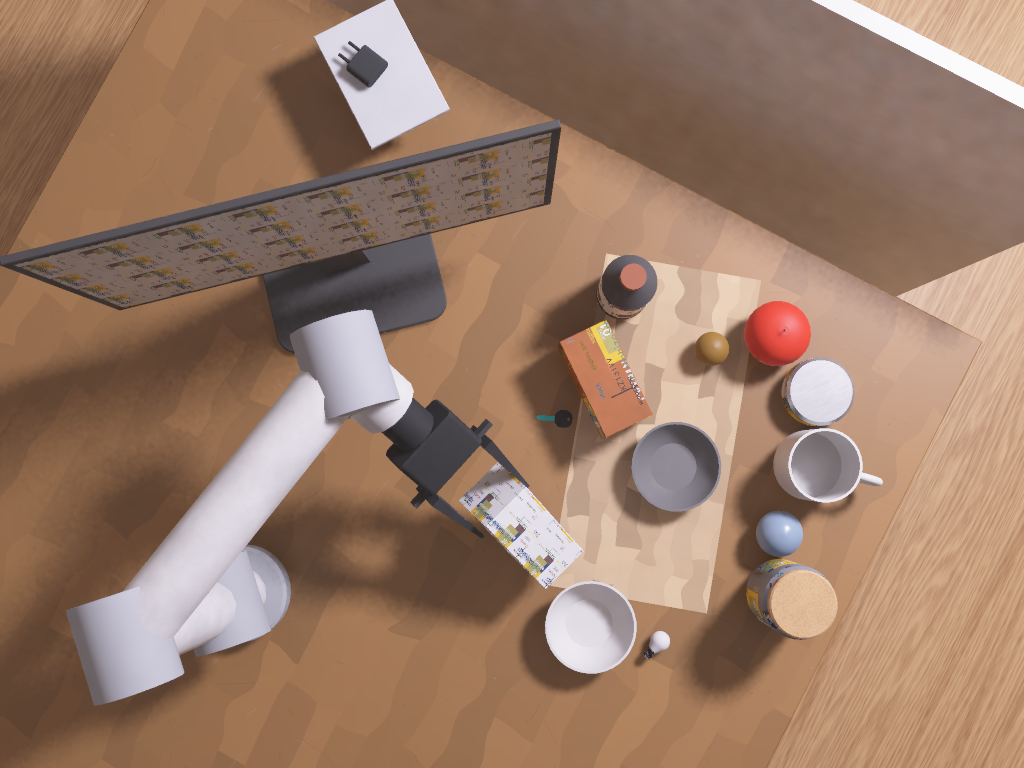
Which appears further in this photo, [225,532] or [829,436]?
[829,436]

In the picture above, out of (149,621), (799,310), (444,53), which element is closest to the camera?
(149,621)

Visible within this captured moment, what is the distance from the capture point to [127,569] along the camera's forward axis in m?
1.480

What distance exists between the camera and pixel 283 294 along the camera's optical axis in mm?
1491

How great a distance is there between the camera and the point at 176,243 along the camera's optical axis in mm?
1117

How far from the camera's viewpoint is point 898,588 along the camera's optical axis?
2.352 m

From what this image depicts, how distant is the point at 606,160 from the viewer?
151.1 centimetres

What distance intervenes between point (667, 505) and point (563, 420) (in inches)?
6.59

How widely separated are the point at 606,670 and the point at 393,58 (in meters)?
0.790

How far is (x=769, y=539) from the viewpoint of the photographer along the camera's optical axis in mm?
1430

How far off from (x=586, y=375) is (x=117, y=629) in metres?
0.603

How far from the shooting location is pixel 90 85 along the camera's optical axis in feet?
7.941

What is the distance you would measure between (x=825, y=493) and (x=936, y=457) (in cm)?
100.1

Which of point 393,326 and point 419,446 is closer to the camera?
point 419,446

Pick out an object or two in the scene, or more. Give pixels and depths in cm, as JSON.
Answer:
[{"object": "box", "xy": [521, 525], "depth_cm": 134.7}, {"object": "charger", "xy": [365, 65], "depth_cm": 141.7}]

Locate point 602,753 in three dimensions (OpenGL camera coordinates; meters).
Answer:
(0.113, -0.460, -1.464)

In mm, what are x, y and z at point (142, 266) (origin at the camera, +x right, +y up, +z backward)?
(-369, 117, -1174)

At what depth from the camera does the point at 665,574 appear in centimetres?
147.7
